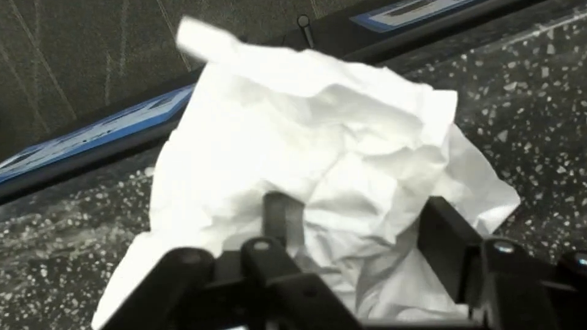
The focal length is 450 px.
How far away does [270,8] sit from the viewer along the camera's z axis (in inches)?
37.26

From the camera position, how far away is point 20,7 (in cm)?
95.5

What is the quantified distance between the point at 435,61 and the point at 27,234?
173 mm

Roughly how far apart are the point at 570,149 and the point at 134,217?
16.6cm

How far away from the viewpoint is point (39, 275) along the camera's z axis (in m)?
0.187

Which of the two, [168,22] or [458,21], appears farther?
[168,22]

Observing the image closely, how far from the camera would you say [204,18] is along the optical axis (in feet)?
3.139

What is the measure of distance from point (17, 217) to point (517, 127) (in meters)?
0.196

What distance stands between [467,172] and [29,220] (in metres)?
0.169

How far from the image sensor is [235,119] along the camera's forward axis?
145 millimetres

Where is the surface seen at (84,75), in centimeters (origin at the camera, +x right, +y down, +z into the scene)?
(-48.2, -20.6, 100.6)

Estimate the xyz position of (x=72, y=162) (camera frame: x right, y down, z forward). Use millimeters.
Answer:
(-184, -2, 364)

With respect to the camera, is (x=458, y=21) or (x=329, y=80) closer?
(x=329, y=80)

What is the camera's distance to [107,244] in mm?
182

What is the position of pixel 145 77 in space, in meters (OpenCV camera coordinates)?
(-0.337, -0.199, 1.004)

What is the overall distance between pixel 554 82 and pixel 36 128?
114.4cm

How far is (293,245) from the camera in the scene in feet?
0.457

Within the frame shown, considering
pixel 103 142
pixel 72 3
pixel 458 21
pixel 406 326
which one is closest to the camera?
pixel 406 326

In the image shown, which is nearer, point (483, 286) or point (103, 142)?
point (483, 286)

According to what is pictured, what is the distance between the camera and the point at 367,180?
0.451ft

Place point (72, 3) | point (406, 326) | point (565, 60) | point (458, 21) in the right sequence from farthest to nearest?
point (72, 3), point (458, 21), point (565, 60), point (406, 326)

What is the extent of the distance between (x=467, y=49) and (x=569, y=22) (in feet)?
0.105

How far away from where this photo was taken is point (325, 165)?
139mm
